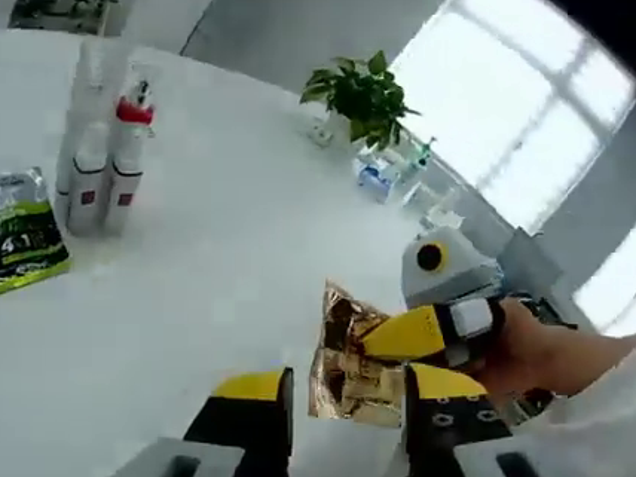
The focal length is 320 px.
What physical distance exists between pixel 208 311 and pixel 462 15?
2.72 metres

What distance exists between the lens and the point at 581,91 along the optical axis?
157.9cm

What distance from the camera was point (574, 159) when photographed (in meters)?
1.74

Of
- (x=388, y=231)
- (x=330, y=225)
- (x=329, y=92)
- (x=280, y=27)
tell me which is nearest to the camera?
(x=330, y=225)

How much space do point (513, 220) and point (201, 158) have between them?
227.3 cm

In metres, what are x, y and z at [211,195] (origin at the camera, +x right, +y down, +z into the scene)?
(-0.159, -0.063, 0.447)

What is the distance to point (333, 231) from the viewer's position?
604mm

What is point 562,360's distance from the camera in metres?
0.18

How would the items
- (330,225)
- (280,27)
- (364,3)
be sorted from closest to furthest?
(330,225) < (364,3) < (280,27)

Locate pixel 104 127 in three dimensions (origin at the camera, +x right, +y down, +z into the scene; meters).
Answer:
(-0.189, -0.093, 0.216)

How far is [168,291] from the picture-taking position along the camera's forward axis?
284 millimetres

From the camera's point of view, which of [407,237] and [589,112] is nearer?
[407,237]

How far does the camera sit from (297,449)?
0.23 meters

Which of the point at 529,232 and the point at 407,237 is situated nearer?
the point at 407,237

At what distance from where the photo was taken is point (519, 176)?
1.96 m

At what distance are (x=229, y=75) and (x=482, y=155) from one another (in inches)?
72.97

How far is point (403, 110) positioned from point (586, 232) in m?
2.00

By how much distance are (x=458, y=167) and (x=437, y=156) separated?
0.18m

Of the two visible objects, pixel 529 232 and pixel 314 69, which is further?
pixel 314 69

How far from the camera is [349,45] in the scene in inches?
88.39

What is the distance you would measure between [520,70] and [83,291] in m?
2.67

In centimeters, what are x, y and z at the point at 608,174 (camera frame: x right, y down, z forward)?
(224.8, -47.6, 162.2)

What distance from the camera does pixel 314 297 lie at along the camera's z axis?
41.6 cm
